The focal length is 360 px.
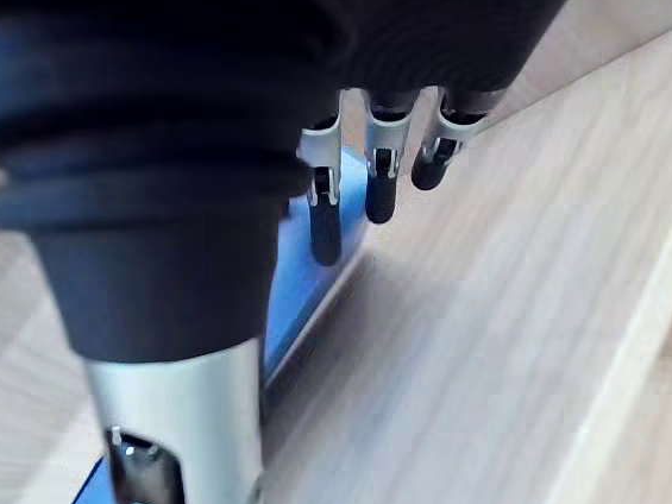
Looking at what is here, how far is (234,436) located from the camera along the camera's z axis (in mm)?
67

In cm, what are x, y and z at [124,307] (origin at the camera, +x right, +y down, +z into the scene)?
(-3.3, 0.9, 5.5)

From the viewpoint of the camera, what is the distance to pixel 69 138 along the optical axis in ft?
0.153

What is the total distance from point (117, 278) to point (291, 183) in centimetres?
3.2

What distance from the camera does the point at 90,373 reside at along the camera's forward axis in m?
0.066

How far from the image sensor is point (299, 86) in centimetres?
5.8

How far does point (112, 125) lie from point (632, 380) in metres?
0.165

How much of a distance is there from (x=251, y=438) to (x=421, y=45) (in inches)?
3.43

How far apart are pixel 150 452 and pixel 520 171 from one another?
25.5 cm

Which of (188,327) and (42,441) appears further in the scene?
(42,441)

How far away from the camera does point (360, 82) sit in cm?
8.0

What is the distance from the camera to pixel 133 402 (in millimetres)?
60

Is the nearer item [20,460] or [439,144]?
[439,144]

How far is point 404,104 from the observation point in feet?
0.382

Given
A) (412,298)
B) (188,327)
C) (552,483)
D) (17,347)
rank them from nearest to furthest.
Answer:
(188,327) → (552,483) → (412,298) → (17,347)

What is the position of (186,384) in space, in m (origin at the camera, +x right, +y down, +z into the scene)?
(-0.027, 0.024, 0.061)

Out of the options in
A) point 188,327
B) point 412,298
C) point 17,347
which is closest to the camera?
point 188,327

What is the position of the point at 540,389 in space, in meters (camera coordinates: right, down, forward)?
(0.079, 0.053, 0.137)

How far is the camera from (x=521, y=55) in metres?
0.082

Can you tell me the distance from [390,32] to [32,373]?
41.8cm

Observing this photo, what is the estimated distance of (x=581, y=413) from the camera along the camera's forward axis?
0.400 ft

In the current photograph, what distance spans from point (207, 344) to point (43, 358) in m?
0.375

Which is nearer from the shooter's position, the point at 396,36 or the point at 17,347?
the point at 396,36
